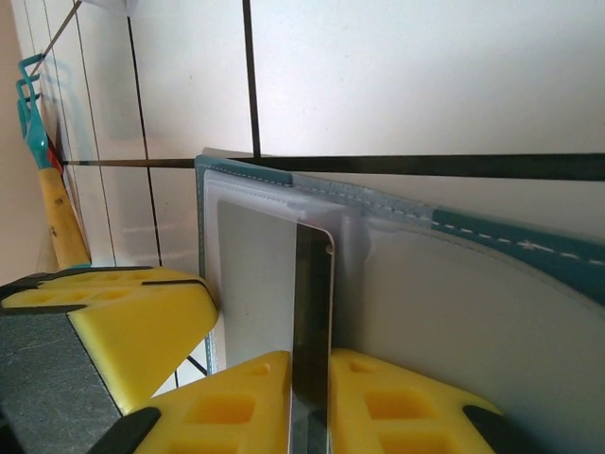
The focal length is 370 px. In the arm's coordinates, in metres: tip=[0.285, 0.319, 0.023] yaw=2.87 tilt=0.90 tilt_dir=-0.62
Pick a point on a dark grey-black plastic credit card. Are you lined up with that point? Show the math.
Dark grey-black plastic credit card: at (312, 285)
Spot straight below the gripper: (318, 365)
Gap right in the image ≈ -0.004 m
Gap up in the image ≈ 0.020 m
Image right, in the arm's axes = (cos(yaw), sin(yaw)) = (cos(2.87), sin(2.87)) = (-0.963, 0.268)
Image up, in the arm's axes = (-sin(yaw), cos(yaw)) = (-0.268, -0.963)
Move = gap right × image right + gap up × image up = -0.004 × (-0.963, 0.268) + 0.020 × (-0.268, -0.963) = (-0.002, -0.020) m
New position = tip + move = (0.285, 0.319) + (-0.002, -0.020) = (0.283, 0.299) m
Length of the move = √((-0.002)² + (-0.020)²) = 0.02010 m
Lined up (within 0.02 m)? 0.02010 ≥ 0.02, so no
